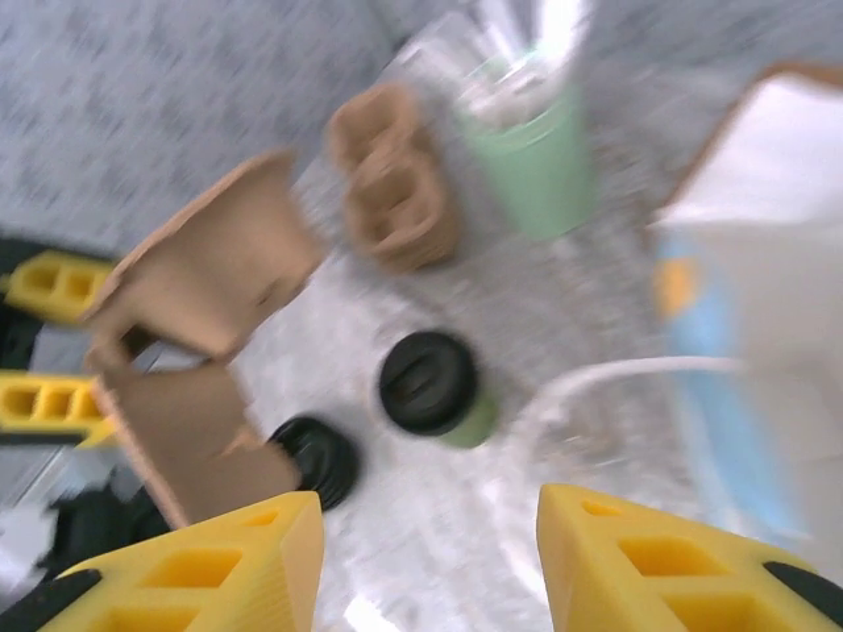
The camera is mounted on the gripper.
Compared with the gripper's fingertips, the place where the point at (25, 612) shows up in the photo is lower.
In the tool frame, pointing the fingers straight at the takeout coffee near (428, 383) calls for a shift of 0.2 in to the right and 5.5 in down.
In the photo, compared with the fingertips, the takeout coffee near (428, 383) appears higher.
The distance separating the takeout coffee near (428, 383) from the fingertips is 11.7 in.
